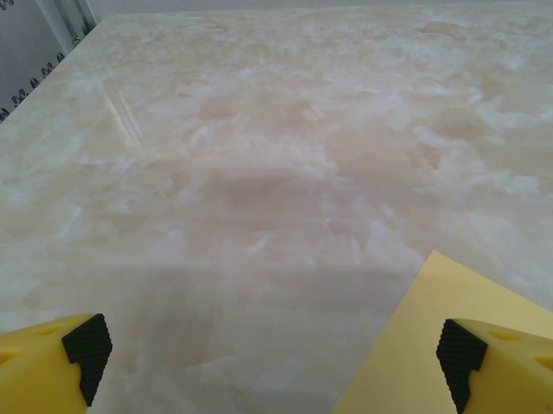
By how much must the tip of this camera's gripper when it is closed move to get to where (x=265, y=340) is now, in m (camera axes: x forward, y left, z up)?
(0.056, 0.003, -0.023)

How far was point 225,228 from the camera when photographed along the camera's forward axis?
0.190 metres

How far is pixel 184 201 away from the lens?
205 mm

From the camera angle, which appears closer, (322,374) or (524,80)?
(322,374)

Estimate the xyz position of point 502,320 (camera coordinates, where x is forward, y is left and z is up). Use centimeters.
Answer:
(14.7, -10.1, -4.8)

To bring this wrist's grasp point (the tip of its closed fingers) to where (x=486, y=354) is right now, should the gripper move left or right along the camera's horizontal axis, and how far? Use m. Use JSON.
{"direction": "right", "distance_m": 0.048}

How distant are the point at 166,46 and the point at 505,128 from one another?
305mm

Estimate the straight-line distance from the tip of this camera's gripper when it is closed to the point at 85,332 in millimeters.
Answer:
48

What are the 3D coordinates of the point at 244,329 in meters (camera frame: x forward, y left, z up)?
(0.153, 0.012, -0.054)

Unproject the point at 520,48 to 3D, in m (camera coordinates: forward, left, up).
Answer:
(0.282, -0.210, 0.136)

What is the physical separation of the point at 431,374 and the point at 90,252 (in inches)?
7.01

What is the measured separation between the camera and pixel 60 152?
0.804ft

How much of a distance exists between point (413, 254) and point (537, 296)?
55 mm

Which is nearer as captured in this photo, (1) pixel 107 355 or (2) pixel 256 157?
(1) pixel 107 355

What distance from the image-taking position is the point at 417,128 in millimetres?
230

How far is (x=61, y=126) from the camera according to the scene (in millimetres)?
266

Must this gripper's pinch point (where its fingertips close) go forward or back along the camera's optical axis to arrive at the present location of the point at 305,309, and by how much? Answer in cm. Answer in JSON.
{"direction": "forward", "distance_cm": 6.3}

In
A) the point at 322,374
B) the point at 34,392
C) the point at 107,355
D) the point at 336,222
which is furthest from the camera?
the point at 336,222

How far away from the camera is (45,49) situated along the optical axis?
0.387m

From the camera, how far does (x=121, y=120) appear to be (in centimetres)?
26.3

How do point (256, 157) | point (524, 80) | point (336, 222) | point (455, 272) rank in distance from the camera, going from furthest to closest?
point (524, 80), point (256, 157), point (336, 222), point (455, 272)

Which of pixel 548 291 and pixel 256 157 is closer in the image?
pixel 548 291

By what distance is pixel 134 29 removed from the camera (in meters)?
0.370

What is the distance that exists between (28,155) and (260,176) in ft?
0.570

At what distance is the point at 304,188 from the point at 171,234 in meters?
0.081

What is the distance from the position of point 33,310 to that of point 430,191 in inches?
8.67

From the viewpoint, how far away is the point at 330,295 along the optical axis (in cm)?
16.0
